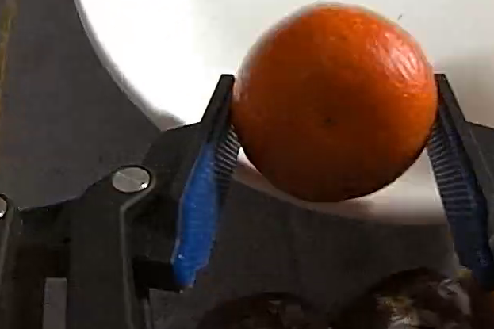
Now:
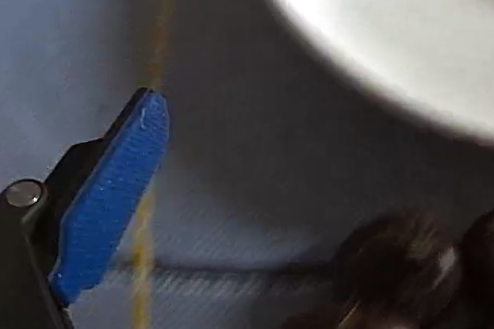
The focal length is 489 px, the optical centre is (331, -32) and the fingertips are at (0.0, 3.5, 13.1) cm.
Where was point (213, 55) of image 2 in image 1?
[53, 88]
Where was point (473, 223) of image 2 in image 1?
[357, 298]
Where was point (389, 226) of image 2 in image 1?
[245, 316]
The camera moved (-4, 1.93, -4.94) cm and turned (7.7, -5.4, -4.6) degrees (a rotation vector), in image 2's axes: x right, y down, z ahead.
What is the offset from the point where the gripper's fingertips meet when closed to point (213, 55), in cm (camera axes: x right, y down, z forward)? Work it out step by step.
Match in image 1: (53, 88)
Lens distortion: too large to triangulate
Estimated depth ≈ 20.9 cm
Right of the camera ≈ -5.2 cm
Down from the camera ≈ 3.9 cm
From the fingertips = (right, down, depth) - fingertips = (-5.2, 3.9, 20.9) - (0.0, 3.5, 13.1) = (-5.2, 0.4, 7.8) cm
Would closing now pinch that exact spot? no
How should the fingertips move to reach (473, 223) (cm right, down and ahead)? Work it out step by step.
Match in image 1: (357, 298)
Lens distortion: too large to triangulate
Estimated depth ≈ 15.4 cm
Right of the camera ≈ 5.1 cm
Down from the camera ≈ 9.3 cm
From the fingertips = (right, down, depth) - fingertips = (5.1, 9.3, 15.4) - (0.0, 3.5, 13.1) = (5.1, 5.8, 2.3) cm
Would closing now pinch that exact spot? no
